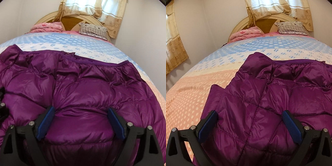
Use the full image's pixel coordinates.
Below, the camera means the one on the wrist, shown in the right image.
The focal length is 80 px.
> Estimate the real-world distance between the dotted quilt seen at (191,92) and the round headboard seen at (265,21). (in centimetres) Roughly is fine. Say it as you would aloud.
One hundred seventy-four centimetres.
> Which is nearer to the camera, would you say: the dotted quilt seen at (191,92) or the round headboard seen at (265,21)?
The dotted quilt.
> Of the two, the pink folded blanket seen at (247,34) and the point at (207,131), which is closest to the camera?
The point at (207,131).
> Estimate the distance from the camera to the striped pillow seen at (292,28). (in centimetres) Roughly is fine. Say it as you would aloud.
One hundred two centimetres.
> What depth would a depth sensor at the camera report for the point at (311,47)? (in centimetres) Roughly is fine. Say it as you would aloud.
Thirty-eight centimetres.
